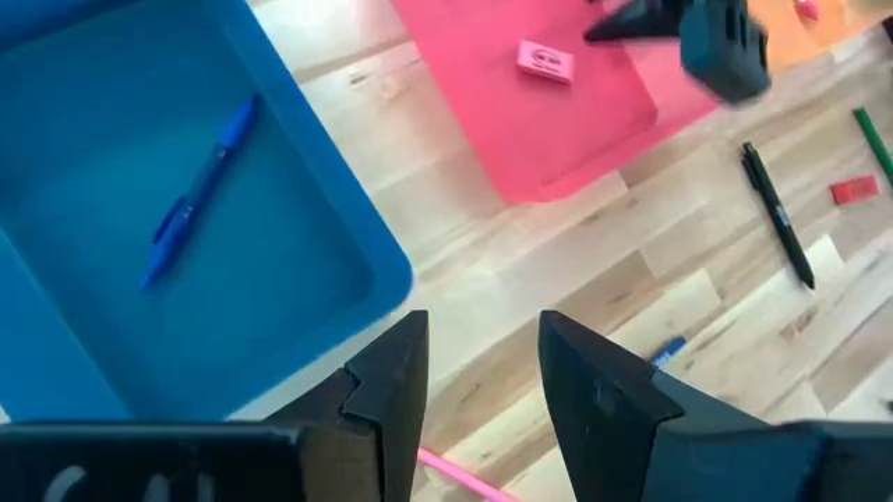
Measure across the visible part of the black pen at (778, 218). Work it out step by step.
Real size: about 14.3 cm
Opposite edges: (743, 145), (811, 287)
Apparent size = sqrt((811 - 743)^2 + (287 - 145)^2) = 157 px
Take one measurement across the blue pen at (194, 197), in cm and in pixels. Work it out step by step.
Real size: about 13.6 cm
Opposite edges: (141, 286), (255, 96)
Apparent size = sqrt((255 - 141)^2 + (286 - 96)^2) = 222 px
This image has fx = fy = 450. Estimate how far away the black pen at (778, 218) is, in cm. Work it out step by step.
Distance from the camera = focal length * real size / apparent size = 450 * 14.3 / 157 = 41.0 cm
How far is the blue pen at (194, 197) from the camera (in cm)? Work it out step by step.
Distance from the camera = focal length * real size / apparent size = 450 * 13.6 / 222 = 27.6 cm
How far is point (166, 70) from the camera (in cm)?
28.4
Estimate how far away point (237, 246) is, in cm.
28.6
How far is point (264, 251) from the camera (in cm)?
29.0
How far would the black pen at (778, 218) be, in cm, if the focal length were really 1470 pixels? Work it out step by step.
Distance from the camera = focal length * real size / apparent size = 1470 * 14.3 / 157 = 133.9 cm
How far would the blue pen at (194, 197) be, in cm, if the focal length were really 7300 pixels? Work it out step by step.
Distance from the camera = focal length * real size / apparent size = 7300 * 13.6 / 222 = 447.2 cm
